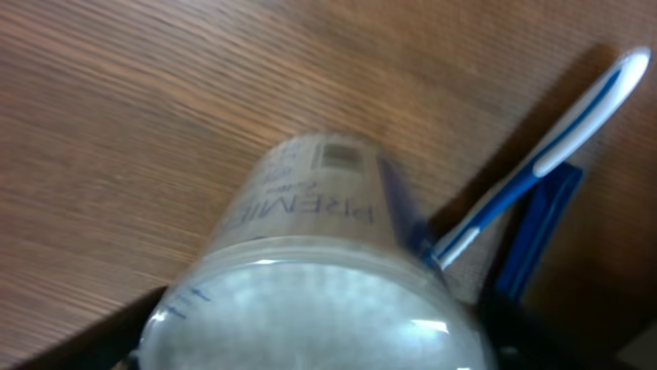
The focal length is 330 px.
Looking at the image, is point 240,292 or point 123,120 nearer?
point 240,292

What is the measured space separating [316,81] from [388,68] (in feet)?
0.09

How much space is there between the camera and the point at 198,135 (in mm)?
139

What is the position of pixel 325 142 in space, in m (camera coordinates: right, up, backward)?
(-0.002, 0.017, -0.129)

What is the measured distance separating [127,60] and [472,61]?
0.426 ft

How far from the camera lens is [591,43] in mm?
116

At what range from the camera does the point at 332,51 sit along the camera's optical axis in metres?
0.12

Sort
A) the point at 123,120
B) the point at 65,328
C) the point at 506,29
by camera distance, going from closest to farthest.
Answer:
the point at 506,29 < the point at 123,120 < the point at 65,328

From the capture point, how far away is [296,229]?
72 mm

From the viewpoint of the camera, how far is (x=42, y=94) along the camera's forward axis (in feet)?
0.44

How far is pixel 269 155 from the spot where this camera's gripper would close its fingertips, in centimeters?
6.5

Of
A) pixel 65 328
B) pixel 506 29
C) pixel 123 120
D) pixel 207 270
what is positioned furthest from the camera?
pixel 65 328

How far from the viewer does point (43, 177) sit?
152 mm

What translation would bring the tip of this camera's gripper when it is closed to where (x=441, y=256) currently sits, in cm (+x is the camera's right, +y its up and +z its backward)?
(5.2, 0.1, -5.8)

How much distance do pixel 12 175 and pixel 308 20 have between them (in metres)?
0.15

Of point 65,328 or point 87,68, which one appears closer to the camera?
point 87,68

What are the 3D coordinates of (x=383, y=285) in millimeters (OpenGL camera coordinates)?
(11, -20, -68)

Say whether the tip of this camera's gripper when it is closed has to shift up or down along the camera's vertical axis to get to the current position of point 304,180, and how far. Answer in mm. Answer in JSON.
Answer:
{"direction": "up", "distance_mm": 35}

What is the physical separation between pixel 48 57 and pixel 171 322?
12.3 cm

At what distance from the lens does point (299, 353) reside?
0.241 ft

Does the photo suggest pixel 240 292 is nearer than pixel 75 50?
Yes

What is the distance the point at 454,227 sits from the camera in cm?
15.1

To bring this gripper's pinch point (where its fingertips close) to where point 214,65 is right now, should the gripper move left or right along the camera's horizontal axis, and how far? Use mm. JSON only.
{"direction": "left", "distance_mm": 43}

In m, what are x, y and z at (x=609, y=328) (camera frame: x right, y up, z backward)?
(0.149, -0.076, -0.176)

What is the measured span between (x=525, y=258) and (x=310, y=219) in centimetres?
11.8

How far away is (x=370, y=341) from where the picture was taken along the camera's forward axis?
0.07 metres

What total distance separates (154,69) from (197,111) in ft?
0.07
